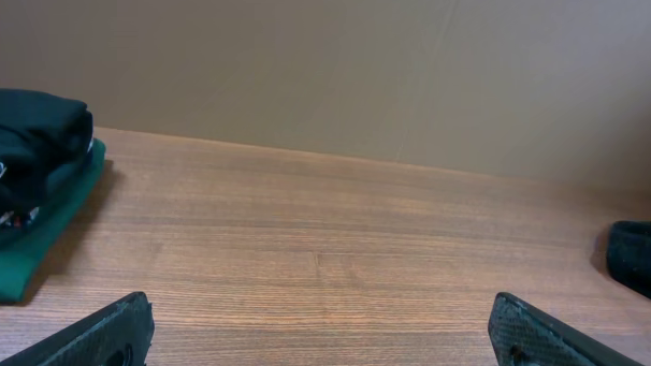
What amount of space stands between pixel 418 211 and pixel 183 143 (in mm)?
388

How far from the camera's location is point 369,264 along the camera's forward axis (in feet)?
1.289

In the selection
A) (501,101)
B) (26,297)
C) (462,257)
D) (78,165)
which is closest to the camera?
(26,297)

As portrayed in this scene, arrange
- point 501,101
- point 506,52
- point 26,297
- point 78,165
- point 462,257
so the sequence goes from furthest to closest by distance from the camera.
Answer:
point 501,101
point 506,52
point 462,257
point 78,165
point 26,297

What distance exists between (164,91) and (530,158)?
698mm

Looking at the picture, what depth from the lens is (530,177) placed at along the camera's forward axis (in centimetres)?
73.4

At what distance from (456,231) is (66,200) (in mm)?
470

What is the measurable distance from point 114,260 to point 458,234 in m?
0.418

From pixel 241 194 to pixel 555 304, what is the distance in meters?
0.404

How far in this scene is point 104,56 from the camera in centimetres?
51.4

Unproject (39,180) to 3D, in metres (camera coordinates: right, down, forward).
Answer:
(-0.251, -0.002, 0.301)

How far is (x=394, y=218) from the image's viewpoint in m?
0.491

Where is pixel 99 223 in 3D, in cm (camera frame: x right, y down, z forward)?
(-23.9, 4.3, 36.3)

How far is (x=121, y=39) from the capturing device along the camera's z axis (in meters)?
0.506

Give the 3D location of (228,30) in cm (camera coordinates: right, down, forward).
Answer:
(-14.5, -22.7, 51.9)

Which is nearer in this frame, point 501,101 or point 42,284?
point 42,284

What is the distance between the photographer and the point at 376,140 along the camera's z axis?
0.643 meters

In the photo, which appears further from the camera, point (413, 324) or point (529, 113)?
point (529, 113)

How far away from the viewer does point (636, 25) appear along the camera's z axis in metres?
0.594

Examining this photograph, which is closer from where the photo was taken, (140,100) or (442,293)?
(442,293)

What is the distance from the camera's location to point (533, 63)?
60.6 centimetres

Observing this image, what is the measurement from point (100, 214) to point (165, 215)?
0.067m

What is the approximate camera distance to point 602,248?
0.533 m
